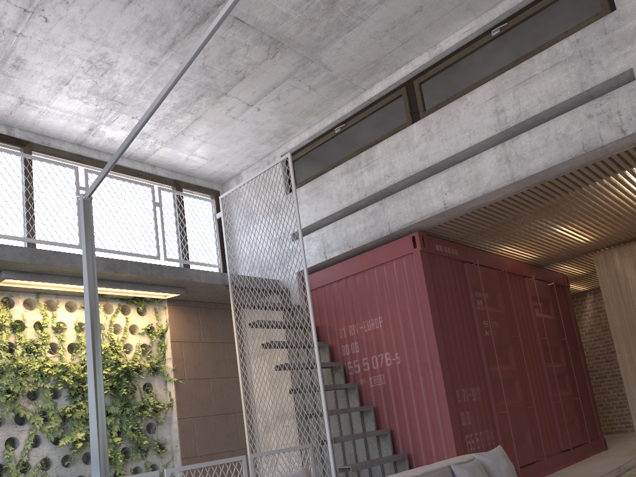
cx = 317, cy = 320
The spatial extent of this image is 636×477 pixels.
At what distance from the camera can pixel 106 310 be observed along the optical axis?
22.9 ft

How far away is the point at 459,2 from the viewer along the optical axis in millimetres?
5481

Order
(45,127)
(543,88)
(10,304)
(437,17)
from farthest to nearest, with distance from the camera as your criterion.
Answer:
(45,127) → (10,304) → (437,17) → (543,88)

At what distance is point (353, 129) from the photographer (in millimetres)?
6983

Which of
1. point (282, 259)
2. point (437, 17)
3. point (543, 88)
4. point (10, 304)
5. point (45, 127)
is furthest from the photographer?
point (282, 259)

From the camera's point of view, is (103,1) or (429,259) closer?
(103,1)

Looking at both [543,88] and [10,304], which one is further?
[10,304]

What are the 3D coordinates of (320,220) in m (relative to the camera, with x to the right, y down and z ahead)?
(0.03, -1.32, 7.19)

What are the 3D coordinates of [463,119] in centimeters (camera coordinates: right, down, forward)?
(155, -214, 579)

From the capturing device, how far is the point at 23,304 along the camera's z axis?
6281mm

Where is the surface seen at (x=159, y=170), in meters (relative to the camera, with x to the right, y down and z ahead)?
(-2.29, -2.17, 7.86)

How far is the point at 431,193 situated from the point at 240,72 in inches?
99.2

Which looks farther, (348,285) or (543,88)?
(348,285)

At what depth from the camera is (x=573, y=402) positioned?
857cm

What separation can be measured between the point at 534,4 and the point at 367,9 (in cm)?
166

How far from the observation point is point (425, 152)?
6.10 meters

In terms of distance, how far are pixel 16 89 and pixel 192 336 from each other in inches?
136

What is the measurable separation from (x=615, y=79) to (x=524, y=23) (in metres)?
1.20

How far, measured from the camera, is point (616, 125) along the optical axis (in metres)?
4.76

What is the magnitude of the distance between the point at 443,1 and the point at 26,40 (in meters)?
4.06

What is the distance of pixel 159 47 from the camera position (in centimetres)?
551

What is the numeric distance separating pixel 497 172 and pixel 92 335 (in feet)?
13.8
